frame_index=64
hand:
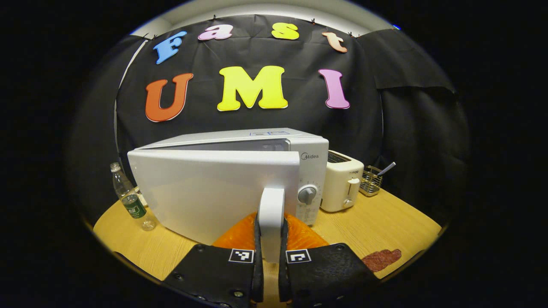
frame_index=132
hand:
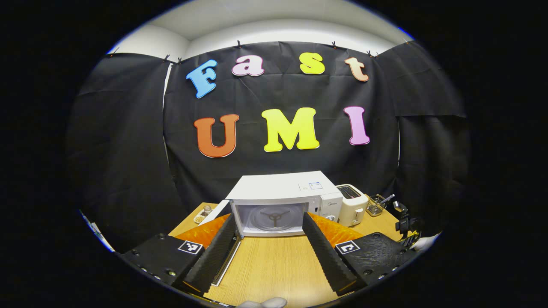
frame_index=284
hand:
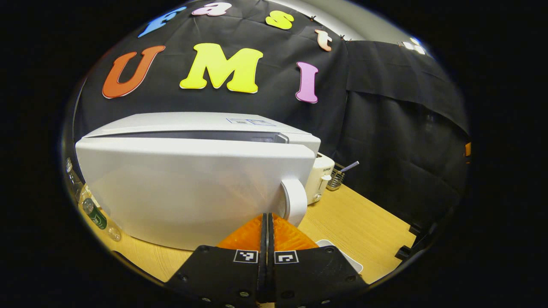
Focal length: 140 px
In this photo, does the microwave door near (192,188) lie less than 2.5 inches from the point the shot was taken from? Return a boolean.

False

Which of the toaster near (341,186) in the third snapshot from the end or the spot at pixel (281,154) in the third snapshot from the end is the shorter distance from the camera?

spot at pixel (281,154) in the third snapshot from the end

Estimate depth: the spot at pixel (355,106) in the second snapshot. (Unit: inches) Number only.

28.8

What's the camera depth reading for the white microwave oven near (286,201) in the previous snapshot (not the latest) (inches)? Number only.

15.6

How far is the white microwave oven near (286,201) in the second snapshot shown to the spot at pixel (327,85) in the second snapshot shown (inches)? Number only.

33.0

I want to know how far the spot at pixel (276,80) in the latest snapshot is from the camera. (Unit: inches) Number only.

22.6

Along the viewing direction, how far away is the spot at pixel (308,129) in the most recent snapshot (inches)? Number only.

30.2

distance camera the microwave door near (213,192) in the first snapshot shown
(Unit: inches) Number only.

5.4

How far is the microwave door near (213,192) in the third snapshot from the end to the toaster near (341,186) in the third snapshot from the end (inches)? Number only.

11.2

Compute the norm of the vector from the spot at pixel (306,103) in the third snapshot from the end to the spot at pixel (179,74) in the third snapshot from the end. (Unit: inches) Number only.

27.7

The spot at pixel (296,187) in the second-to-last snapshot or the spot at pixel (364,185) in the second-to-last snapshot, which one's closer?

spot at pixel (296,187) in the second-to-last snapshot

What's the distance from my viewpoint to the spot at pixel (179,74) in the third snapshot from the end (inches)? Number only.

18.2

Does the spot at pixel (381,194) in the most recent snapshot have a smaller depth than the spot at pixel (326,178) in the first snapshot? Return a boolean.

False

